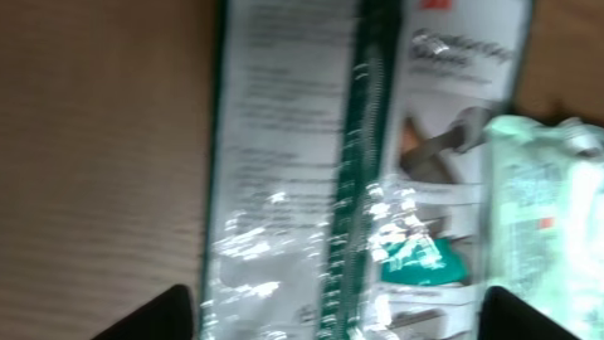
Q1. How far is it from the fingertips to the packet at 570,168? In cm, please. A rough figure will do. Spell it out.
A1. Fourteen centimetres.

